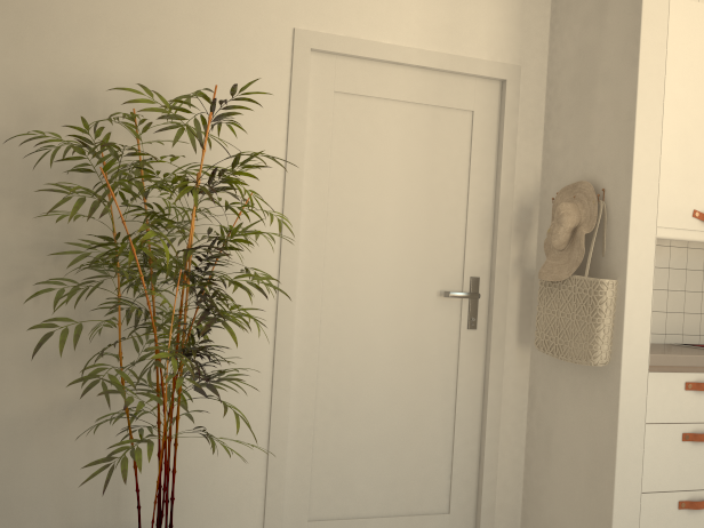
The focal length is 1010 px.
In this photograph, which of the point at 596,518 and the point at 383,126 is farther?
the point at 383,126

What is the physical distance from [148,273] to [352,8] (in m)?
1.23

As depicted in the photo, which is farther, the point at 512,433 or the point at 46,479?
the point at 512,433

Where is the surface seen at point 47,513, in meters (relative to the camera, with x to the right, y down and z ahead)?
(-1.00, 0.82, 3.42)

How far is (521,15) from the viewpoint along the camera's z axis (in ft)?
13.3

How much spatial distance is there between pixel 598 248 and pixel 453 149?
71 cm

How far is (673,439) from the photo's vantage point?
368 centimetres

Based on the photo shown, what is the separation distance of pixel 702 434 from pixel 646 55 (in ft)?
4.64

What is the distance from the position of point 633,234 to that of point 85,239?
74.2 inches

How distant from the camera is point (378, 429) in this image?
12.8 ft

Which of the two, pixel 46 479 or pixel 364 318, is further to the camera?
pixel 364 318

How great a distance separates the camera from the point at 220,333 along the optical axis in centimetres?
362

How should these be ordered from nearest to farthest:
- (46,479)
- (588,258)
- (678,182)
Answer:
1. (46,479)
2. (588,258)
3. (678,182)

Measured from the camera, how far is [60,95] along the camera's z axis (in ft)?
11.2

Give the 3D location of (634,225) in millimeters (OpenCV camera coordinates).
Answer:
(1003, -136, 3532)

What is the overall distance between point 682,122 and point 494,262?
3.06 feet

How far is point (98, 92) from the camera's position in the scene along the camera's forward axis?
3.46m

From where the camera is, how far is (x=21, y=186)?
3374 mm

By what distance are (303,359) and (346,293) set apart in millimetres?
298

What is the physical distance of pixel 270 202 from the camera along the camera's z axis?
3679 mm

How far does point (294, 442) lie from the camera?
376cm

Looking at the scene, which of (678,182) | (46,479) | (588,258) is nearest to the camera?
(46,479)

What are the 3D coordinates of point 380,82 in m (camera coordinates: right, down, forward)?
(0.11, -0.69, 3.86)
